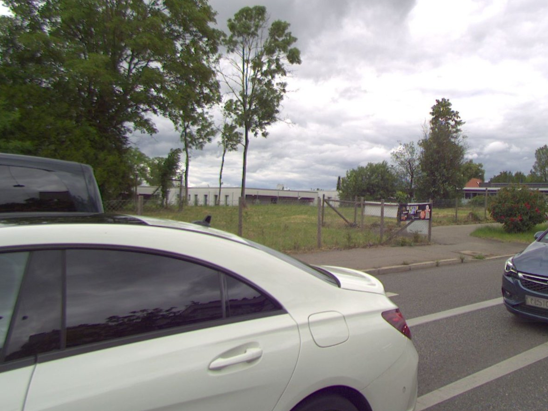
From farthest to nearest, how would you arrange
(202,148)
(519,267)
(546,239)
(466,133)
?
(466,133), (202,148), (546,239), (519,267)

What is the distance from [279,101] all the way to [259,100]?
2013 millimetres

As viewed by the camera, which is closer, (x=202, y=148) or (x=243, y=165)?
(x=243, y=165)

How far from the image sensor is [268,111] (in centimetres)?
3149

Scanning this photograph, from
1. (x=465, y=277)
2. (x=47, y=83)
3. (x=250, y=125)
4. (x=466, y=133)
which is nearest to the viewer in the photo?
(x=465, y=277)

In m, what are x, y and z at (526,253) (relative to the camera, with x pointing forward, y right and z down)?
(5.45, 3.16, 0.58)

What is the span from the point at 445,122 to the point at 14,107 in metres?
53.6

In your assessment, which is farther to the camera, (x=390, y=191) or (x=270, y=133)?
(x=390, y=191)

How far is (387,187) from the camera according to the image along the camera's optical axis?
5536 centimetres

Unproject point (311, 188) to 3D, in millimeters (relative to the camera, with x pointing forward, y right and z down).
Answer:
(78271, 6515, -2769)

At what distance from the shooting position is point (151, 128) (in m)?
24.7

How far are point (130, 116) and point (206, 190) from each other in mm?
42349

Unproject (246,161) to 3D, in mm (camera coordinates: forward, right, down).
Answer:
(33721, -1868, -3056)

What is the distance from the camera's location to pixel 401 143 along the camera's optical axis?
57745 mm

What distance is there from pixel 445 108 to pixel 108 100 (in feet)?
158

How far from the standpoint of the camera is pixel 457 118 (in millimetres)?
61545

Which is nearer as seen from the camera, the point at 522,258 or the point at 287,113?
the point at 522,258

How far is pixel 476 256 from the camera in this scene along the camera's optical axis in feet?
38.0

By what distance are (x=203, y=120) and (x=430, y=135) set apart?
31.9 metres

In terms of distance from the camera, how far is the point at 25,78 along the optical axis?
24.7 metres

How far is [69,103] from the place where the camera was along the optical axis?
23919mm

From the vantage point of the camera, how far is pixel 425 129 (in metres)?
58.9

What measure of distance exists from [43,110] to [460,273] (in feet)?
67.8
